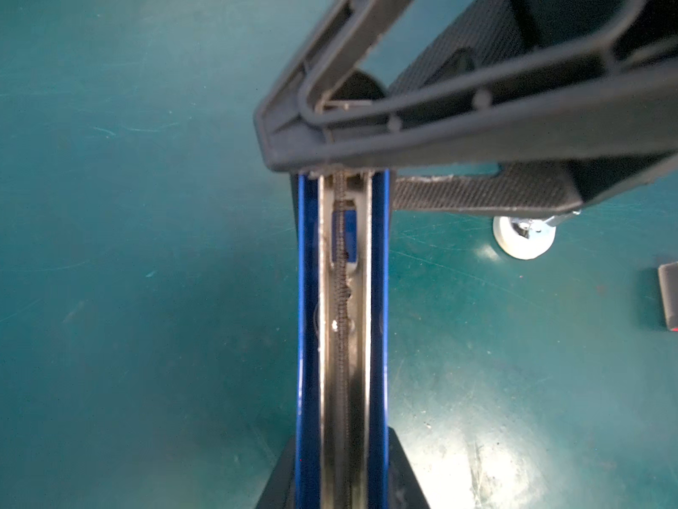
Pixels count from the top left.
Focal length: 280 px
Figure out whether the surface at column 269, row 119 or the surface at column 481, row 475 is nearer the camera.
the surface at column 269, row 119

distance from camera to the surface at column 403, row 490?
61mm

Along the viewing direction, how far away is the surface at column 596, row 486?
153mm

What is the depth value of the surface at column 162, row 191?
175mm

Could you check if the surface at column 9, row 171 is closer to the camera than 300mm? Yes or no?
yes

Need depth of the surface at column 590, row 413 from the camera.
164mm

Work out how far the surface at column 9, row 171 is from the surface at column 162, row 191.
87mm

